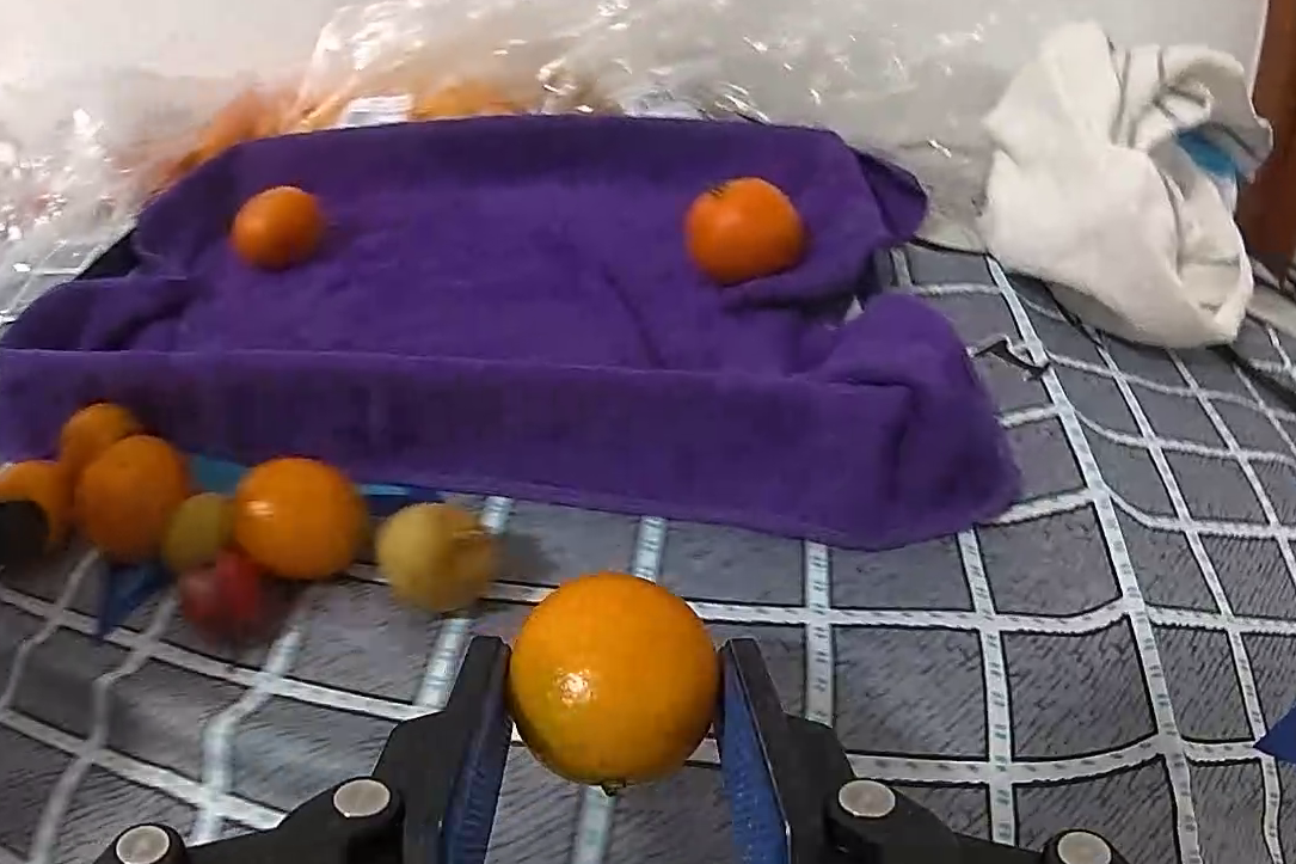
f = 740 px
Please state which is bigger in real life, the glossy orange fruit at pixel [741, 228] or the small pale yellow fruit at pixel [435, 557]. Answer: The glossy orange fruit.
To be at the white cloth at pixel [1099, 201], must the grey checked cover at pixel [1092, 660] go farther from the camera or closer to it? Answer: Farther.
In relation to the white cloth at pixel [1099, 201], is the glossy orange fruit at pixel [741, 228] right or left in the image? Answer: Left.
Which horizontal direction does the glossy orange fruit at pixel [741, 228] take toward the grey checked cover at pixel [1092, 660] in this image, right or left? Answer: Right.
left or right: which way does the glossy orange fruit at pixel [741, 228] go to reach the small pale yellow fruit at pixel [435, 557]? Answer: Left.
